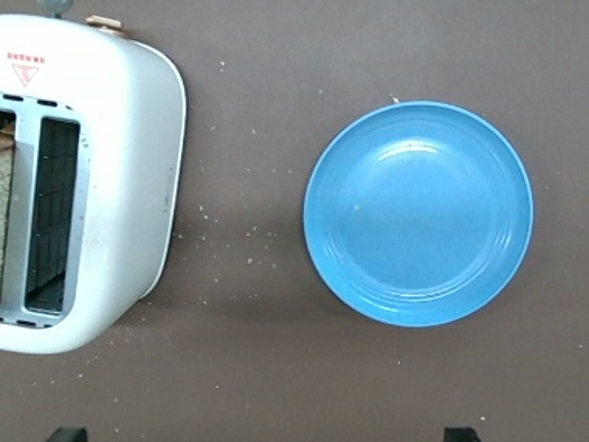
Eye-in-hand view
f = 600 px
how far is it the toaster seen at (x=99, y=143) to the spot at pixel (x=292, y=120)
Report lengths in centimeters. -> roughly 19.9cm
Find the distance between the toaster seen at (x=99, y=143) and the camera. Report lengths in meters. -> roughly 0.378m
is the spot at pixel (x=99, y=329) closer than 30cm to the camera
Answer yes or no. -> no
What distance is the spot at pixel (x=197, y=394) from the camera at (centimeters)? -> roughly 57.8cm
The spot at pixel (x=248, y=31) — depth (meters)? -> roughly 0.519m
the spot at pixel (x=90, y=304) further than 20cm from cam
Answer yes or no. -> yes
